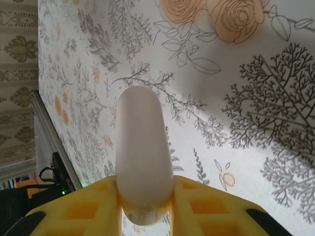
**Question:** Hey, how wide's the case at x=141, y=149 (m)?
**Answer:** roughly 0.021 m

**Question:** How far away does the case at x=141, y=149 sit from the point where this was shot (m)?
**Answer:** roughly 0.078 m

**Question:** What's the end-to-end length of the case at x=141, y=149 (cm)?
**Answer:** roughly 5.7 cm

